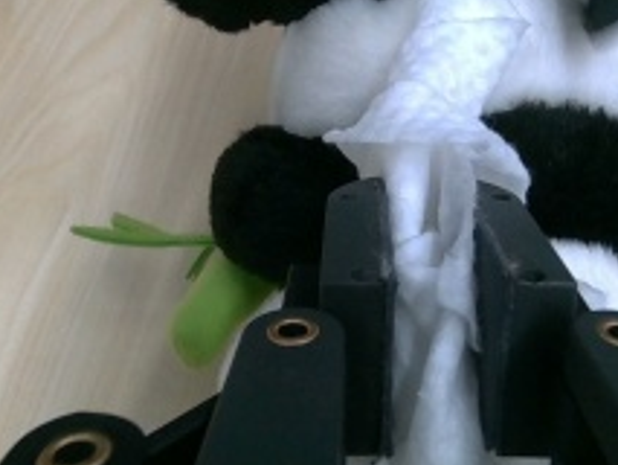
(1) Any idea how far the white wipe seen at [430, 85] is from the green felt leaf seen at [216, 309]? (in mm) Digits only.
Solution: 77
(2) Is the green felt leaf seen at [216, 309] or is the white wipe seen at [430, 85] the farther one from the camera?
Solution: green felt leaf
(3) Where along the depth axis is point [410, 106], counting from the camera? (in mm) Digits only.
Solution: 89
